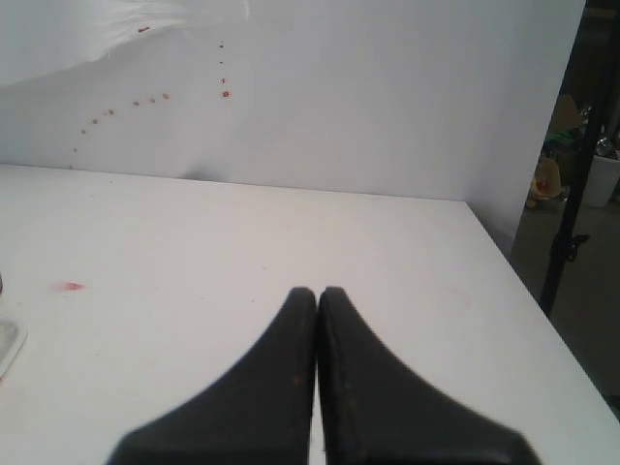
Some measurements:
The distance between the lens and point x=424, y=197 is 725 millimeters.
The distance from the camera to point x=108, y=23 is 565 millimeters.
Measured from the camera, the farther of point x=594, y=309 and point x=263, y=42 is point x=594, y=309.
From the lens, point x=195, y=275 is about 497 millimeters away.
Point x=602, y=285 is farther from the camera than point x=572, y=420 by 1521 millimeters.
